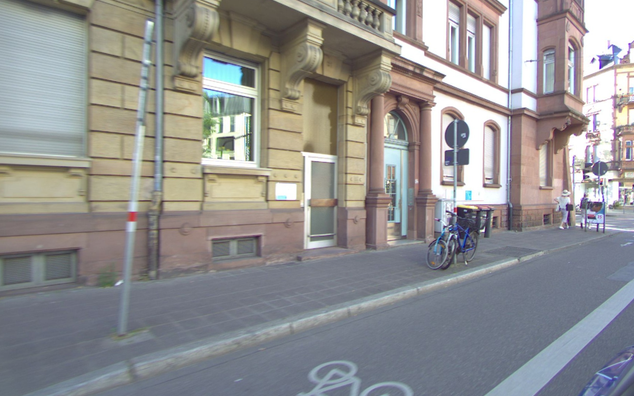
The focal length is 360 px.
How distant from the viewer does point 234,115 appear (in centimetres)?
760

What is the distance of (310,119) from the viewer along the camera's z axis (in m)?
8.24

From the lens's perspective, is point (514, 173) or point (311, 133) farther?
point (514, 173)

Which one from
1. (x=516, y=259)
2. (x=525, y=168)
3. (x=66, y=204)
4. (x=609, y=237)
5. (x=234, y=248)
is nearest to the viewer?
(x=66, y=204)

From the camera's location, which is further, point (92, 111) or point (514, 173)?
point (514, 173)

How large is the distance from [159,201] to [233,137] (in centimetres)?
294

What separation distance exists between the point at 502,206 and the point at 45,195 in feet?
47.9

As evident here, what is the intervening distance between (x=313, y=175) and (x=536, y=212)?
11730 millimetres

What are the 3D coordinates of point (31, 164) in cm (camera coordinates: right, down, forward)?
(-386, -44, 489)

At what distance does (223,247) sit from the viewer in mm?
6692

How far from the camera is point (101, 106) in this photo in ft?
17.8

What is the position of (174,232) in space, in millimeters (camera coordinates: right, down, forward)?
(-2339, 543, 5949)

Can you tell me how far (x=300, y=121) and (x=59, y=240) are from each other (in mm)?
4661

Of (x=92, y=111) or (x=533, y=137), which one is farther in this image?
(x=533, y=137)

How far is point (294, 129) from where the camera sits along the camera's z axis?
7586 mm

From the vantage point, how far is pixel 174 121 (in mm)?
5968

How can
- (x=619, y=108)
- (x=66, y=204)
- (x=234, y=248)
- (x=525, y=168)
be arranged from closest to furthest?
(x=66, y=204), (x=234, y=248), (x=525, y=168), (x=619, y=108)

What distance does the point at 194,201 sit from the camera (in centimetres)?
624

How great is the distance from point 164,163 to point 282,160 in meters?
2.34

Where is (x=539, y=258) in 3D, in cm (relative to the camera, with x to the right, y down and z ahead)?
(528, 138, 868)

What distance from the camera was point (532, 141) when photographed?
15.3 metres

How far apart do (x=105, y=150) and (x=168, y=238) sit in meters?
1.59

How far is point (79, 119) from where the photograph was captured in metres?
5.48
